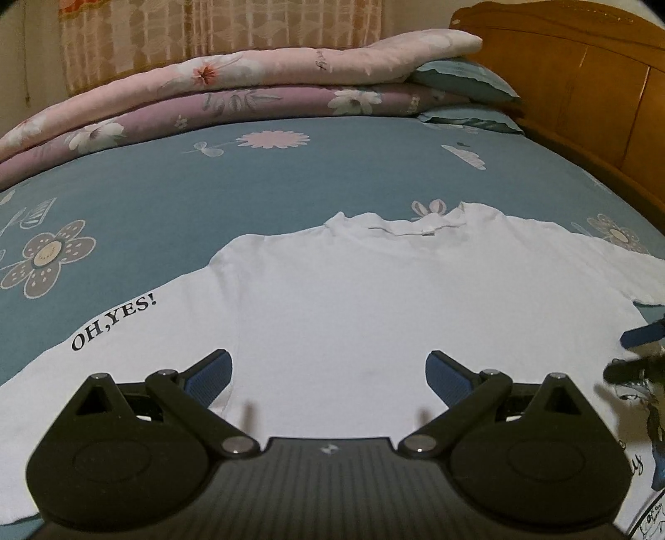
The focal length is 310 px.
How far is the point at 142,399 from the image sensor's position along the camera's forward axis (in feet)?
0.274

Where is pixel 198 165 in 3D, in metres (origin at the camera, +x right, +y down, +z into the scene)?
(-0.228, -0.202, 0.481)

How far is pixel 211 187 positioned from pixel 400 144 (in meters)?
0.395

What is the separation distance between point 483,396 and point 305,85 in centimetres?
89.7

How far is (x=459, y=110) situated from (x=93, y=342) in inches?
43.05

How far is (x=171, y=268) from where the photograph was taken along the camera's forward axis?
27.4 cm

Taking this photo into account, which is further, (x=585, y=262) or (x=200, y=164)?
(x=200, y=164)

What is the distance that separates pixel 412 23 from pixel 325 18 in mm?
615

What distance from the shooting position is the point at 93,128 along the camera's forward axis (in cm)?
60.9

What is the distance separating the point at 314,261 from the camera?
283mm

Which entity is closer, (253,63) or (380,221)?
(380,221)

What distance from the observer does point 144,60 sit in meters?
1.452

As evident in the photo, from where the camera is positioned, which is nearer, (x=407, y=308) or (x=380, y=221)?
(x=407, y=308)

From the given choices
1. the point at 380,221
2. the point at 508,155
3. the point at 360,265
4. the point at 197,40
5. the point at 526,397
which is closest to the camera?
the point at 526,397

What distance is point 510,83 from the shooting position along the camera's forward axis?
88.9cm

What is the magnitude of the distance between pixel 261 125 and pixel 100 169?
403 millimetres

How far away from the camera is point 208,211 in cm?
35.7

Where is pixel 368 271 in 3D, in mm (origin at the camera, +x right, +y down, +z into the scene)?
(35, -9, 277)

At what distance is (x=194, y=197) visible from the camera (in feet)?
1.270

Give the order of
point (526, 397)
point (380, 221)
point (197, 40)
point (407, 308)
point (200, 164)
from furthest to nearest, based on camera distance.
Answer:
point (197, 40), point (200, 164), point (380, 221), point (407, 308), point (526, 397)

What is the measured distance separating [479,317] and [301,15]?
91.49 inches

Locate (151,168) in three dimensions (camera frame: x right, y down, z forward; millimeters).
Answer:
(-331, -210, 485)

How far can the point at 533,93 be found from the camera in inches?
31.42
